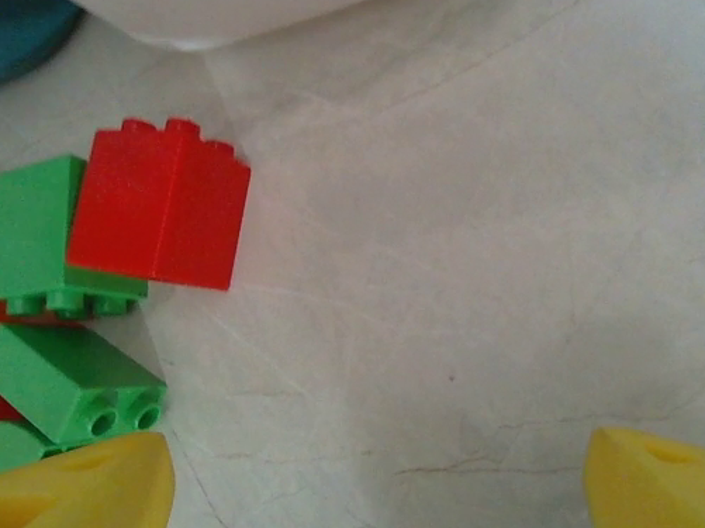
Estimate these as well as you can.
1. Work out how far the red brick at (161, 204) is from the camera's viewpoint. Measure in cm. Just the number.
13.9
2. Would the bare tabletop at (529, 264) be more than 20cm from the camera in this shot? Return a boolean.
false
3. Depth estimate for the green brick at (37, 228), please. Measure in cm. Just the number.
15.5
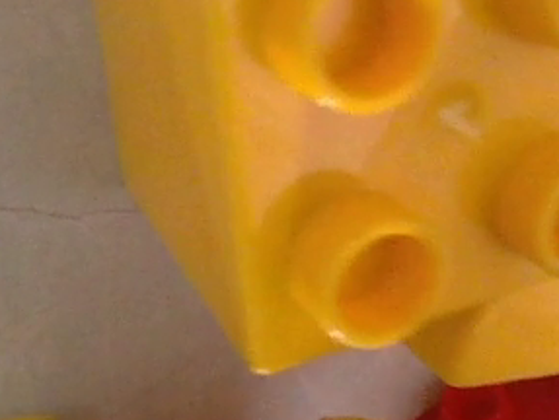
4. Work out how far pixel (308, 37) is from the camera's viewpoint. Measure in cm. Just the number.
4.2
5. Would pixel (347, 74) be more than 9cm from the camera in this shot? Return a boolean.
false
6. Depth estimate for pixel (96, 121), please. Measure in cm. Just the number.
8.0
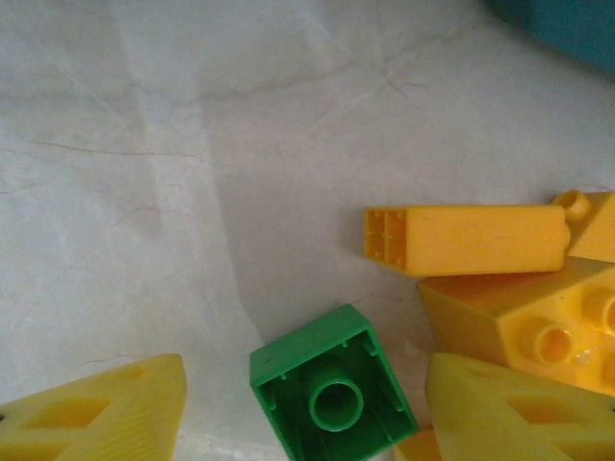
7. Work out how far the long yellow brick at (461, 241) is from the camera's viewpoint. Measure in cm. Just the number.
8.2
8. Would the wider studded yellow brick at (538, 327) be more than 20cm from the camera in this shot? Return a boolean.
false
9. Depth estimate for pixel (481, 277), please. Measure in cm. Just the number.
9.8
